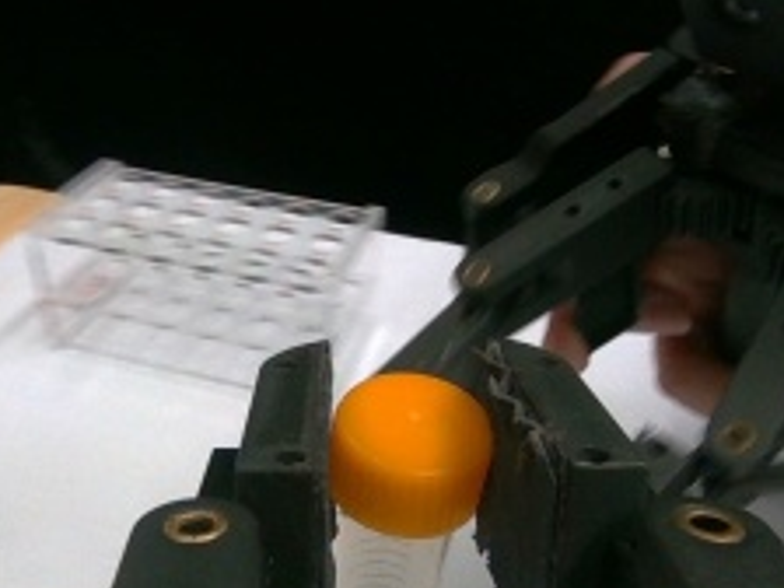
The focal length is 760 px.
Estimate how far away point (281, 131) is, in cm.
103.5
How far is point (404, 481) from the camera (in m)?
0.09
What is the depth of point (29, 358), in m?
0.39
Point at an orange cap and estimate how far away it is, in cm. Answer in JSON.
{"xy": [411, 432], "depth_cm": 9.1}
